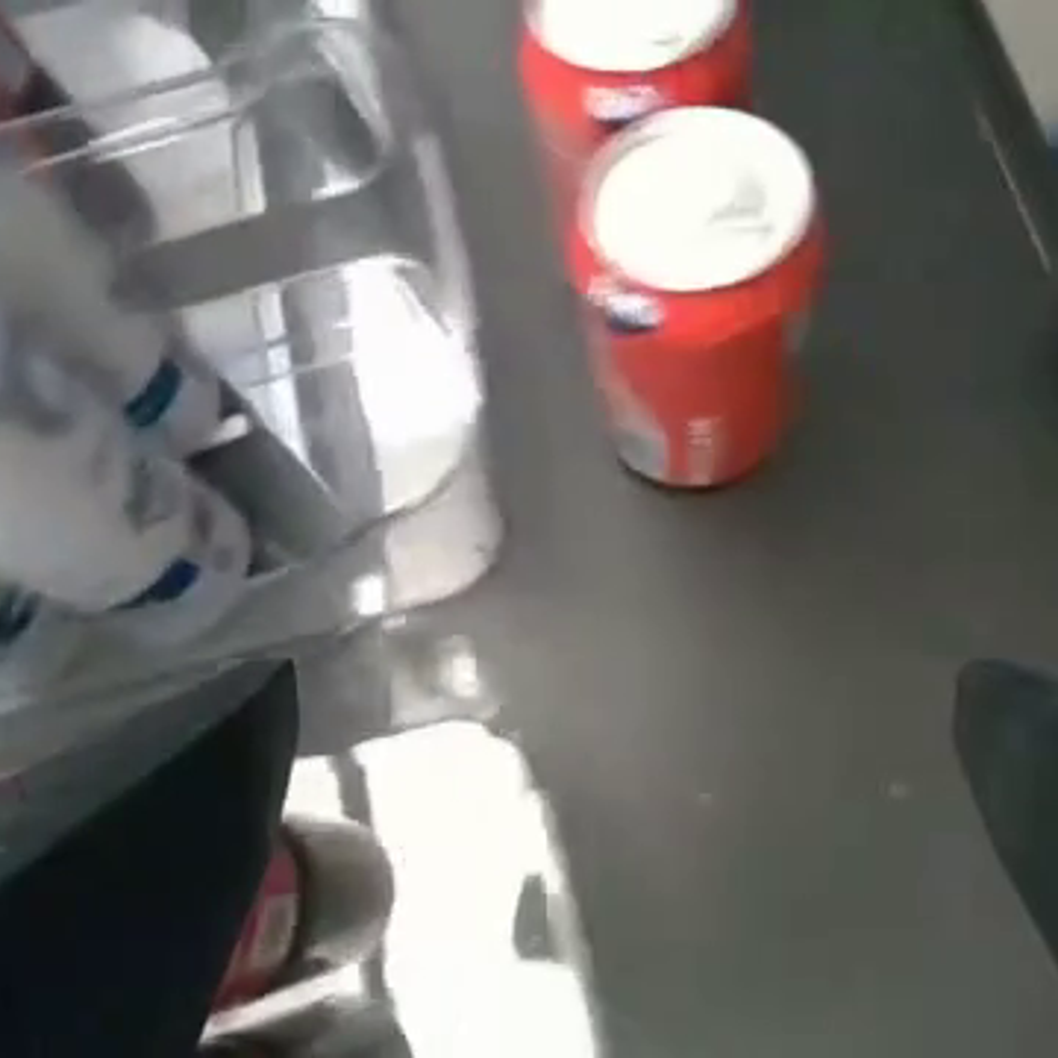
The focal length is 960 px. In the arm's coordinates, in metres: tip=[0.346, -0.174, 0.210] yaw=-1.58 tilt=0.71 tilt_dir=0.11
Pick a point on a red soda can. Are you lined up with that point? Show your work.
Red soda can: pixel (621, 60)
Spot straight below the gripper: (657, 825)
Error right in the picture ≈ -0.002 m
Error up in the picture ≈ 0.185 m
Picture right, in the arm's axes = (cos(yaw), sin(yaw)) = (cos(-1.58), sin(-1.58)) = (-0.009, -1.000)
Picture up, in the arm's axes = (-sin(yaw), cos(yaw)) = (1.000, -0.009)
Move = error right × picture right + error up × picture up = -0.002 × (-0.009, -1.000) + 0.185 × (1.000, -0.009) = (0.185, 0.000) m
Target = tip + move = (0.346, -0.174) + (0.185, 0.000) = (0.531, -0.174) m
Distance to move = √(0.185² + 0.000²) = 0.185 m
Lined up (within 0.02 m)? 0.185 ≥ 0.02, so no
